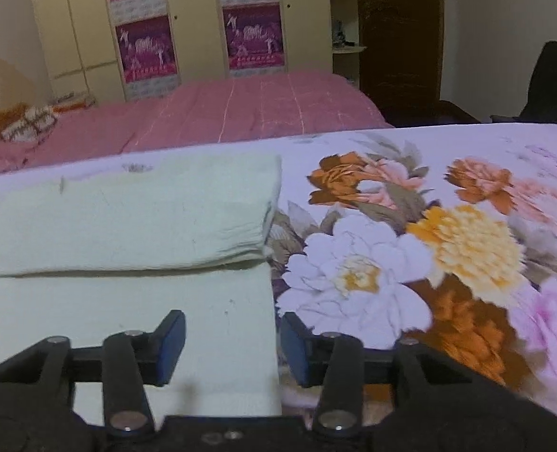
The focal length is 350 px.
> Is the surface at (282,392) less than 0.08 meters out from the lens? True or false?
false
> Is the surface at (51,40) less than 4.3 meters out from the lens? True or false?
true
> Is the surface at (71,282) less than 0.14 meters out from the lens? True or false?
false
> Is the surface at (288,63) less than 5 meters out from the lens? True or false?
true
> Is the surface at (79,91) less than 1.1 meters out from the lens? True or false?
false
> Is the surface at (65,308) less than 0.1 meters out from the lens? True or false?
false
